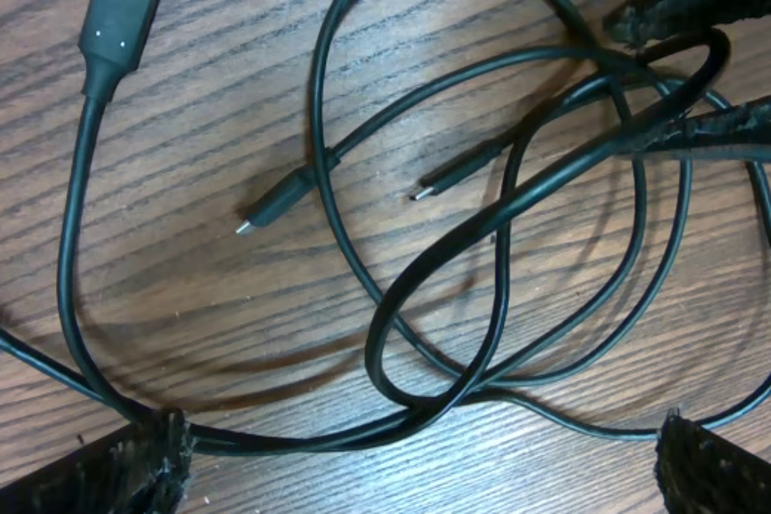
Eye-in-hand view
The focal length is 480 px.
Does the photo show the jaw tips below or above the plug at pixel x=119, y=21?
Below
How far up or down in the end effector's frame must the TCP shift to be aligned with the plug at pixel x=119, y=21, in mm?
75 millimeters up
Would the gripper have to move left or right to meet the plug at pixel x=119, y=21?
Left
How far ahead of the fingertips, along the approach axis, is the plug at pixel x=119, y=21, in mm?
Roughly 82 millimeters
